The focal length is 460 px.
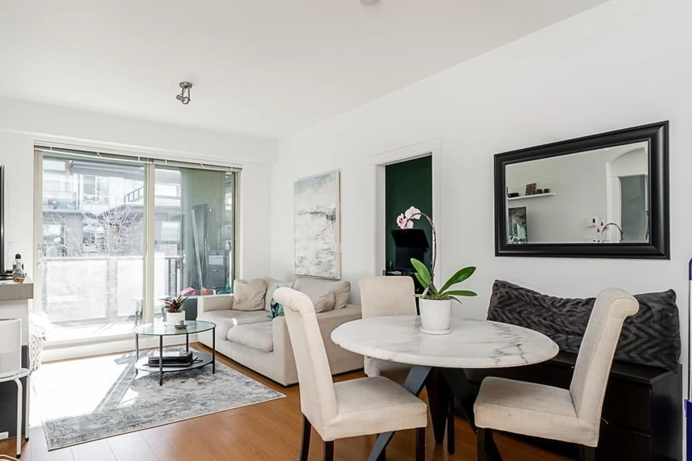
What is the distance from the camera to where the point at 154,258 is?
5.47 meters

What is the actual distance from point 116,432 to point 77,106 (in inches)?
134

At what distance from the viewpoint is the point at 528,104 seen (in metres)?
3.23

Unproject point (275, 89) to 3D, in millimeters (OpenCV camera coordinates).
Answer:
(-656, -1309, 4240)

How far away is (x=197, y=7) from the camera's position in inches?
109

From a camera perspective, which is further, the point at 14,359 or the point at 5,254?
the point at 5,254

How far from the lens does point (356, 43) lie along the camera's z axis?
3310mm

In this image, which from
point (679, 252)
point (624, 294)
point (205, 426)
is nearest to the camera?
point (624, 294)

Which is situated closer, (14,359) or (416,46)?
(14,359)

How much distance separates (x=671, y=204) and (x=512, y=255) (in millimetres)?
995

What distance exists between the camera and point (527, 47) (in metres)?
3.22

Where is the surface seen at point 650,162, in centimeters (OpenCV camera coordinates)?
(169, -38, 260)

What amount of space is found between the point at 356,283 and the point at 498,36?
8.57 ft

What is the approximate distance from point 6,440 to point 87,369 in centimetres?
168

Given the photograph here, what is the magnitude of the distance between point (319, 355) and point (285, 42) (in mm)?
2321

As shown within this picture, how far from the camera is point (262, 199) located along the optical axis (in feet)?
20.6

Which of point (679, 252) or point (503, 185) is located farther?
point (503, 185)

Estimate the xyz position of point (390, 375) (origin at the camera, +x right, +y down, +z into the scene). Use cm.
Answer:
(27, 90, 285)

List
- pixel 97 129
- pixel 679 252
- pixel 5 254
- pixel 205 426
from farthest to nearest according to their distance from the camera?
pixel 97 129, pixel 5 254, pixel 205 426, pixel 679 252

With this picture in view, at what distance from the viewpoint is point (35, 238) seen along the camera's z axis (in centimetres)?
470

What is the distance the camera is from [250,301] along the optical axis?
5.33m

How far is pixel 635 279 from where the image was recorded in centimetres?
267

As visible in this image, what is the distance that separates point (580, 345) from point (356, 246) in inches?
107
